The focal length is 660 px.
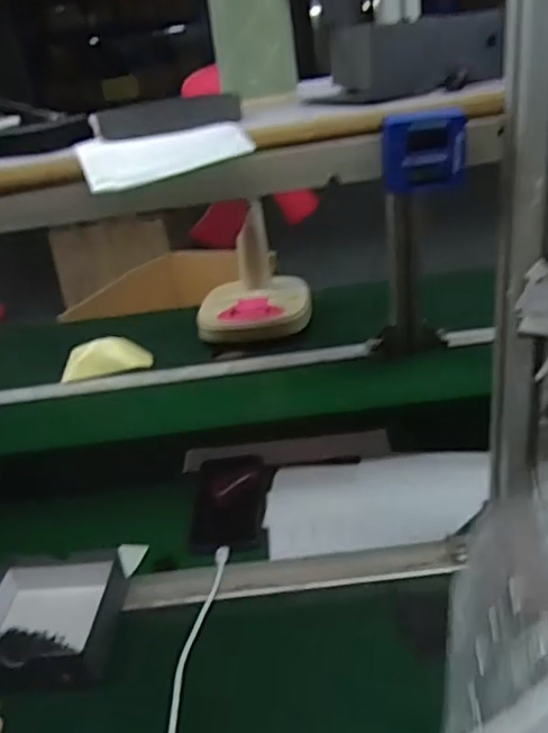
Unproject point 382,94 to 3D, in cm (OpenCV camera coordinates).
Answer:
(8.5, -21.4, 51.9)

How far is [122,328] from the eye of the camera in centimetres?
117.5

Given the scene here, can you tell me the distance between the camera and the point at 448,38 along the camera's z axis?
0.504m

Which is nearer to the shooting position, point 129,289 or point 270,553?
point 270,553

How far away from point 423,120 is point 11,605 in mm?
529

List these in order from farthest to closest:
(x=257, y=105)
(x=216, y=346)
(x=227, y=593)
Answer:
(x=216, y=346), (x=227, y=593), (x=257, y=105)

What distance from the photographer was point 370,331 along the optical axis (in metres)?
1.044

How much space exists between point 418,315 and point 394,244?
111 millimetres

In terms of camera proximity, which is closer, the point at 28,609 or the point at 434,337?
the point at 28,609

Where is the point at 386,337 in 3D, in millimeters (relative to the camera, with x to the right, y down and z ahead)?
(165, -42, 968)

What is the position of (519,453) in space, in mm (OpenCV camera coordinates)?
(196, 70, 532)

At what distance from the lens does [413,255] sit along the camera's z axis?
93.1cm

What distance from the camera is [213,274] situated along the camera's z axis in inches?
93.94

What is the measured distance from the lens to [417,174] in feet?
1.470

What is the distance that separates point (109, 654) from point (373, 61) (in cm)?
51.4

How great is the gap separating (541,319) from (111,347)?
28.97 inches

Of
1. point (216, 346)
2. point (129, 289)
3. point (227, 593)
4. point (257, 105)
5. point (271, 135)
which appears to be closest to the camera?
point (271, 135)

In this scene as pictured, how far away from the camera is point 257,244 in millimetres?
1156

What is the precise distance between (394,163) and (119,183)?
0.183 metres

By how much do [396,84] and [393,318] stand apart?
1.538 ft

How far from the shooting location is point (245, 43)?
57.2 cm

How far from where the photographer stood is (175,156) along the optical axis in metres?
0.442

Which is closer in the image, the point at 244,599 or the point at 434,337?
the point at 244,599
